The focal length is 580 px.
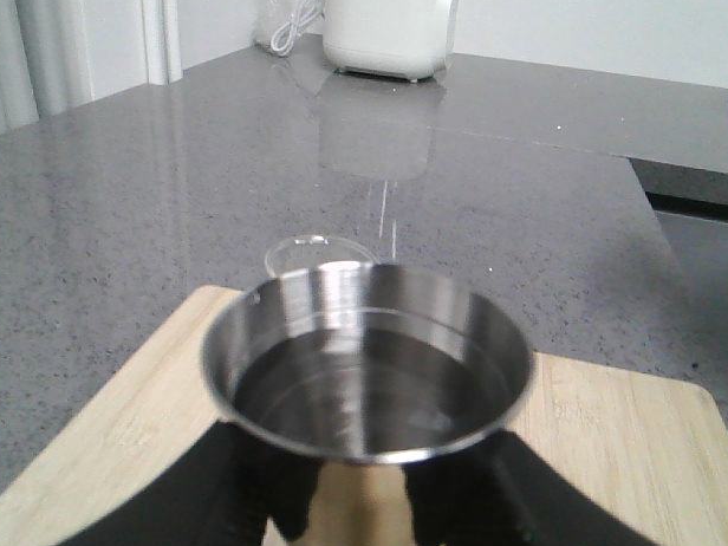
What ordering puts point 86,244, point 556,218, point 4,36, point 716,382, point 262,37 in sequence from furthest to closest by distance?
1. point 262,37
2. point 4,36
3. point 556,218
4. point 86,244
5. point 716,382

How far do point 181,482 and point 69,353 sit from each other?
0.264 meters

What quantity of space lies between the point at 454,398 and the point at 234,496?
4.3cm

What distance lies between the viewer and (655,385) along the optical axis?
11.75 inches

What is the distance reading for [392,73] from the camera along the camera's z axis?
945 millimetres

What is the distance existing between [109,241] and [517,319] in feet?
0.932

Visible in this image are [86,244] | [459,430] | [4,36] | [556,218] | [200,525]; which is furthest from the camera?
[4,36]

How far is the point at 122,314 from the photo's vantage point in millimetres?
340

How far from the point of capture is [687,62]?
1163 millimetres

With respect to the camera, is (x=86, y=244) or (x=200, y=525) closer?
(x=200, y=525)

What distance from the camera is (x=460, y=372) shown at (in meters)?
0.104

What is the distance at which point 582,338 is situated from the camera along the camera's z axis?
362mm

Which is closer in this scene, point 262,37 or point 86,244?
point 86,244

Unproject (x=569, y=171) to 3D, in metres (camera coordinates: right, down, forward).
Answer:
(0.224, -0.110, 0.637)

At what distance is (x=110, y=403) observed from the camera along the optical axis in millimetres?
252

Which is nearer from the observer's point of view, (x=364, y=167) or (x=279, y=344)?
(x=279, y=344)

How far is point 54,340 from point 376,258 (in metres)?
0.212

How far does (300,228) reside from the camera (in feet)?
1.500

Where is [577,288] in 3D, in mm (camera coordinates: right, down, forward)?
(151, 11, 415)

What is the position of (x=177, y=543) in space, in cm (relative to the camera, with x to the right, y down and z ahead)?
(-2.0, 2.9, 6.4)

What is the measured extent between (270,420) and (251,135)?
0.582 metres

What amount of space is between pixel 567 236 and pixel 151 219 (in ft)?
1.102

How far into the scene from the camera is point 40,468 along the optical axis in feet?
0.725
